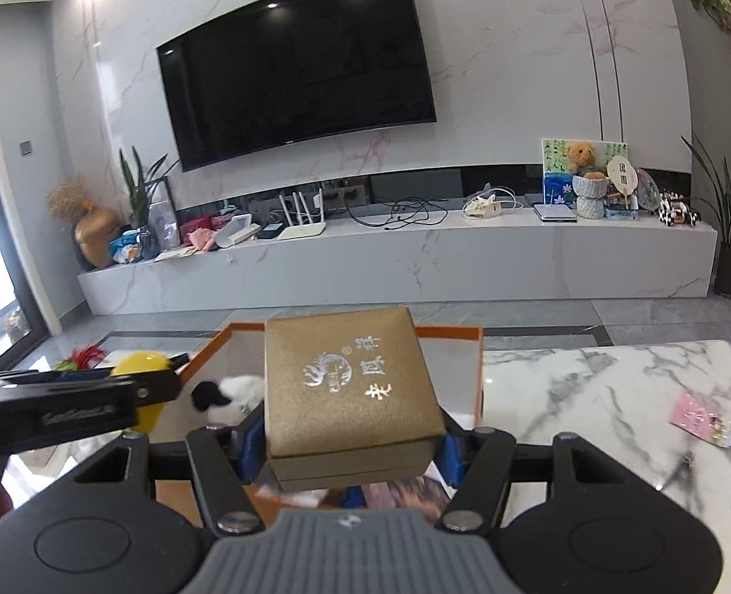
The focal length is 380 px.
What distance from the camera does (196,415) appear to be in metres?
0.346

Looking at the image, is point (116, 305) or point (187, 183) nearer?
point (187, 183)

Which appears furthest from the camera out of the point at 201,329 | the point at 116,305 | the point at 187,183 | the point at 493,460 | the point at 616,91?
the point at 116,305

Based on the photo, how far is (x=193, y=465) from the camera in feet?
0.239

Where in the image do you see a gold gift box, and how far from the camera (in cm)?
[351,390], 11.2 cm

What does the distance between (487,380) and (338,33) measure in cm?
140.2

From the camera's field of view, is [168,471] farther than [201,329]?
No

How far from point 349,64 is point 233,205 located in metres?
0.928

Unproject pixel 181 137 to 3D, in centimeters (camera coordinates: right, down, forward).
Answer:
(-86.7, -78.0, 156.9)

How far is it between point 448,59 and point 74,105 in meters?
2.252

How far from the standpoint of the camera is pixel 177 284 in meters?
1.790

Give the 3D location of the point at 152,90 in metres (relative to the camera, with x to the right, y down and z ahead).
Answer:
(-1.097, -1.111, 1.575)

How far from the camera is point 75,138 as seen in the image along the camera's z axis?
181.1 centimetres

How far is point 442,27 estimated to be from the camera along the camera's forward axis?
1.224m

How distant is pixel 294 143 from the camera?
5.218ft

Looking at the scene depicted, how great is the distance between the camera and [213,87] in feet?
4.685

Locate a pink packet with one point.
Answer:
(701, 418)

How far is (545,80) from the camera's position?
1226mm

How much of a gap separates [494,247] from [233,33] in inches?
55.60
